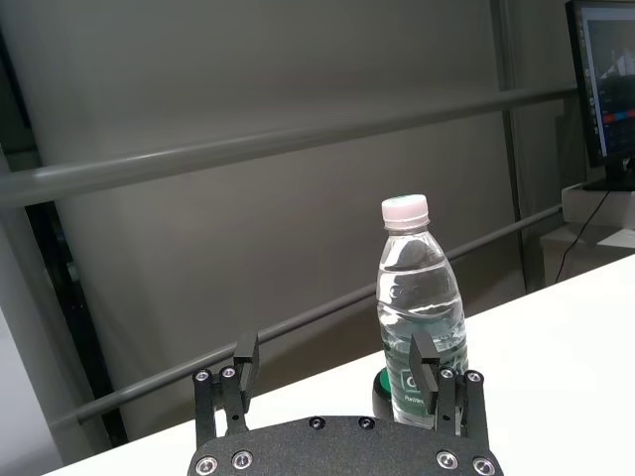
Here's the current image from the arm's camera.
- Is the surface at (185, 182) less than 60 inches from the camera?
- yep
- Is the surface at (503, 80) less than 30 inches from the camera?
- nope
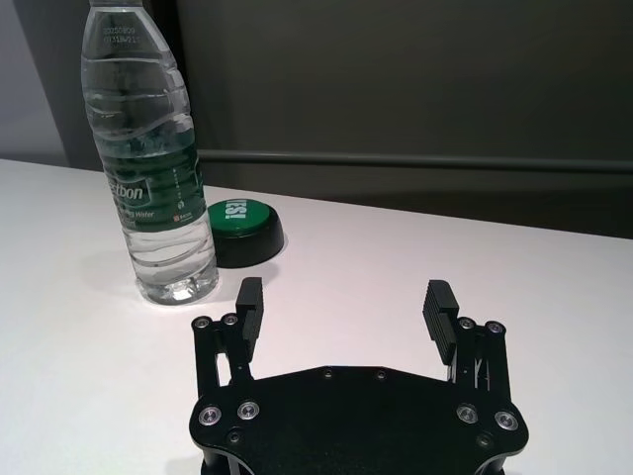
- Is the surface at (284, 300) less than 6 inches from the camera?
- nope
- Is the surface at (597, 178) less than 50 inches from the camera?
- yep
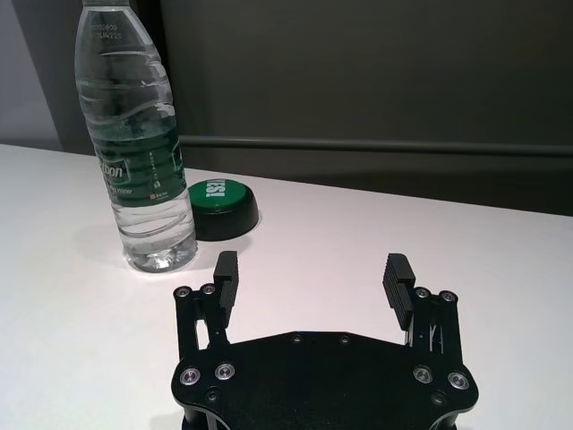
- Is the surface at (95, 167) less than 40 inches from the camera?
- yep
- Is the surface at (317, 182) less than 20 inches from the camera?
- nope
